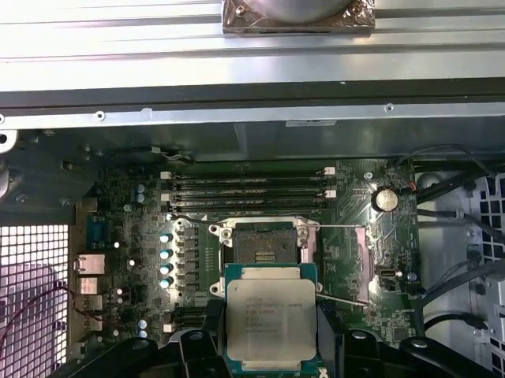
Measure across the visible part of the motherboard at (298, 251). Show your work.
Real size: about 30.4 cm
Endpoints: (80, 251), (418, 252)
Size in the image = sqrt((418 - 80)^2 + (252 - 251)^2) = 338 px
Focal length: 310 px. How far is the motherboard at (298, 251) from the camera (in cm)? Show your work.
Distance from the camera = focal length * real size / size in the image = 310 * 30.4 / 338 = 27.9 cm
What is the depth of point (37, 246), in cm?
22.3
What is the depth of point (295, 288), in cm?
15.0
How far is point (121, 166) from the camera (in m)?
0.299
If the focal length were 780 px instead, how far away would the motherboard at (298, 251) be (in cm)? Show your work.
Distance from the camera = focal length * real size / size in the image = 780 * 30.4 / 338 = 70.2 cm
